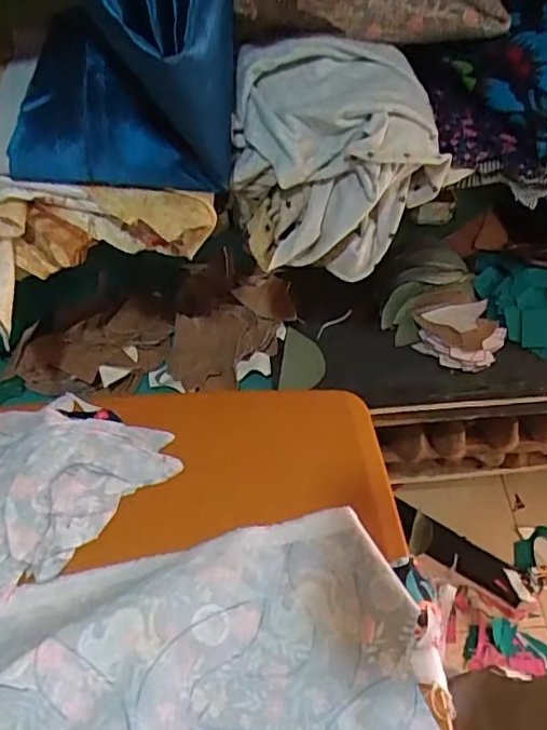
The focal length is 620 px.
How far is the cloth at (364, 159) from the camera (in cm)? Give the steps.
Edges: (351, 39), (351, 283)
True size ~ 22.5 cm
Size in the image = 283 - 39 = 244 px
Depth = focal length * true size / size in the image = 620 * 22.5 / 244 = 57.2 cm
